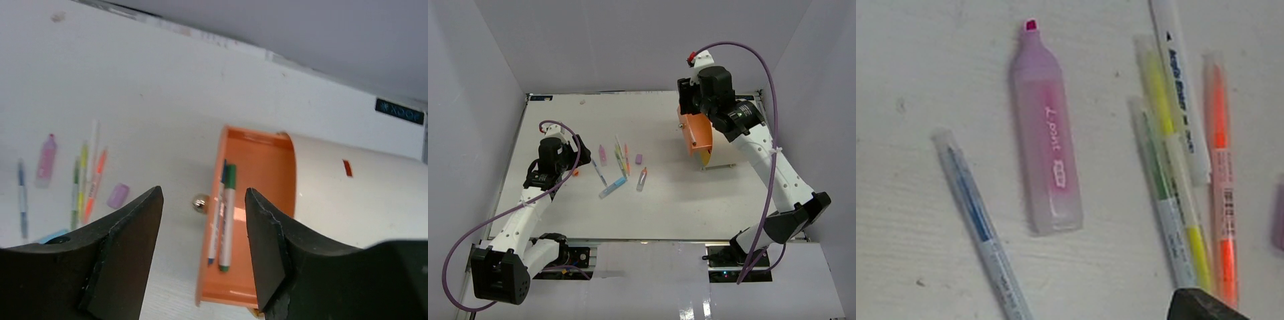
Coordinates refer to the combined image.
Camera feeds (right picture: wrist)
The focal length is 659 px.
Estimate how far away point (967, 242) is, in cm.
30.1
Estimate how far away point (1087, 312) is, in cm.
31.5
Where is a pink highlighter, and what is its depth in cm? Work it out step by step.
Pixel: (1044, 145)
Edges: (1027, 20), (1058, 231)
Size in pixels = √((1058 - 1027)² + (231 - 20)²) = 213 px
Real size ≈ 10.3 cm
Distance = focal length × real size / size in pixels = 659 × 10.3 / 213 = 31.9 cm
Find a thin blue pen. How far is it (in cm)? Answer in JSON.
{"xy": [1004, 281], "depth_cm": 30.2}
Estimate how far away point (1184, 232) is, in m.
0.33
